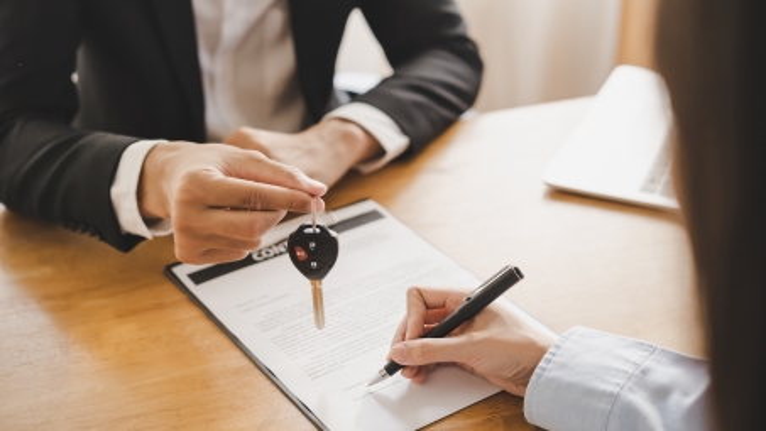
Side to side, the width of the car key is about 4cm.
